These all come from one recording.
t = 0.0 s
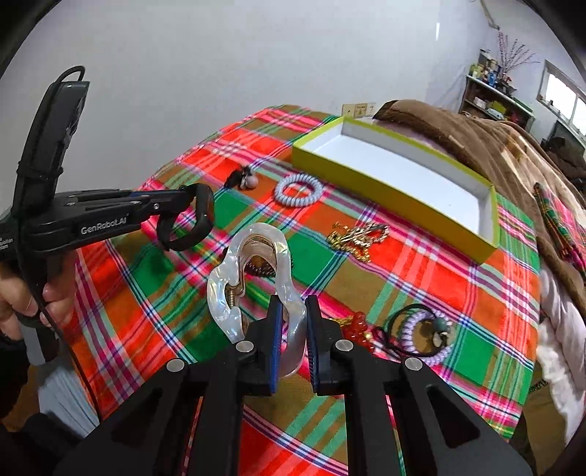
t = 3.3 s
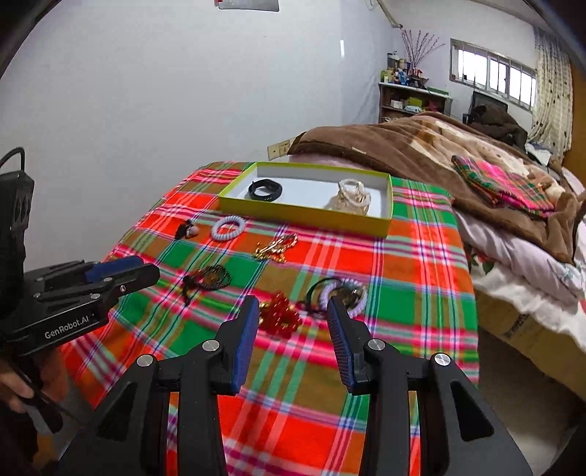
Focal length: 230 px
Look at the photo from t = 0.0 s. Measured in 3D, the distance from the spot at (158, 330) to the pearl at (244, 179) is 7.7 inches.
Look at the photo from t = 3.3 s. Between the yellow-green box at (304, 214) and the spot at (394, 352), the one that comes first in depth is the spot at (394, 352).
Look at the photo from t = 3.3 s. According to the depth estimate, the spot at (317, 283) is 9.7 inches from the camera.
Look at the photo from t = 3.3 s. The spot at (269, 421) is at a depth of 5.8 inches.
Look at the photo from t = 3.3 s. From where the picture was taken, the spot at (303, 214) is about 12.7 inches away.
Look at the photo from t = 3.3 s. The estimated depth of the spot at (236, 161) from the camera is 44.4 inches.
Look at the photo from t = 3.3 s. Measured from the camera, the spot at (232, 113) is 38.0 inches away.
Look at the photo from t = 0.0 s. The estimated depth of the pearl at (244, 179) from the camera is 10.5 inches.
